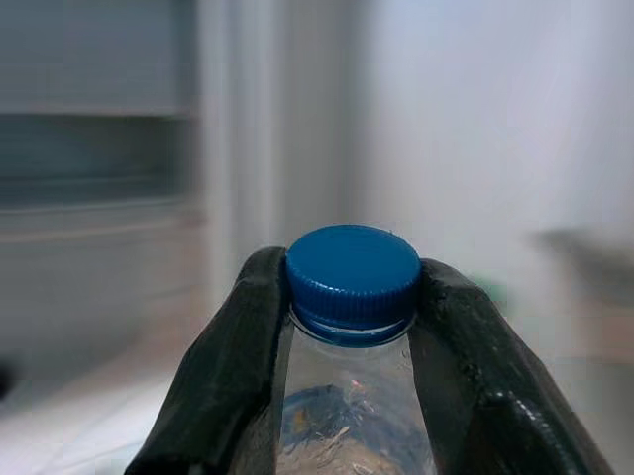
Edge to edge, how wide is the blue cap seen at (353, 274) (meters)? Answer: about 0.025 m
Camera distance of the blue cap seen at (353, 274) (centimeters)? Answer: about 7.9 cm
